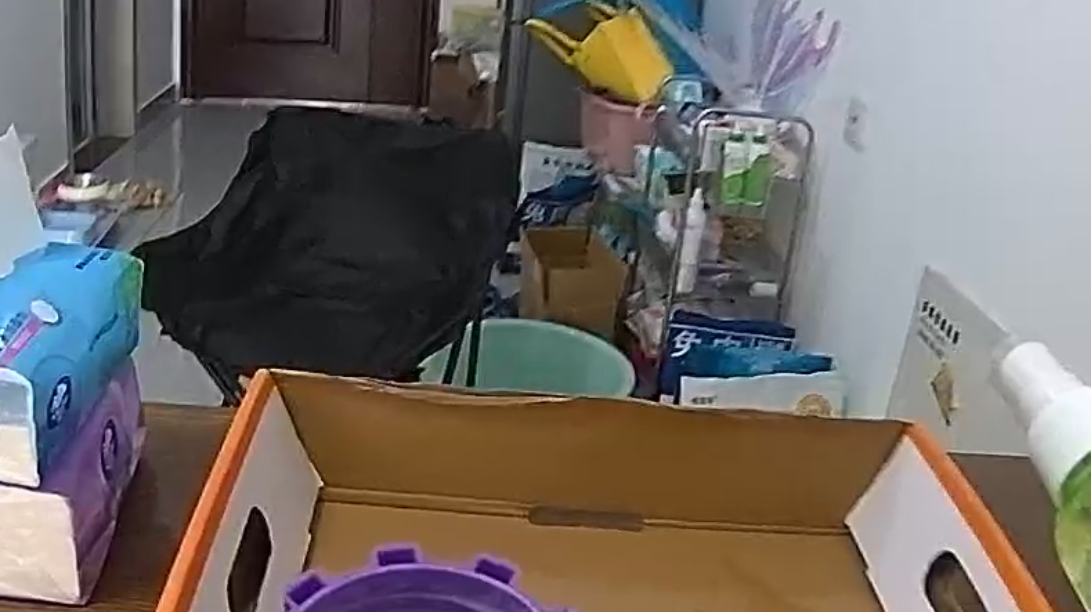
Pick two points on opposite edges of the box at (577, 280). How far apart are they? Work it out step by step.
Real size ≈ 22.8 cm
Endpoints: (523, 269), (622, 289)
Apparent size = √((622 - 523)² + (289 - 269)²) = 101 px
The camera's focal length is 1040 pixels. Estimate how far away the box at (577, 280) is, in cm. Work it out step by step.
Distance from the camera = focal length × real size / apparent size = 1040 × 22.8 / 101 = 234.8 cm
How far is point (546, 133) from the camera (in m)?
3.034
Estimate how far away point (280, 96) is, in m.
4.731
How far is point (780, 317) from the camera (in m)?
2.113
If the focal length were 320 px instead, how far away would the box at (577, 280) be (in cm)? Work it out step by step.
Distance from the camera = focal length × real size / apparent size = 320 × 22.8 / 101 = 72.2 cm
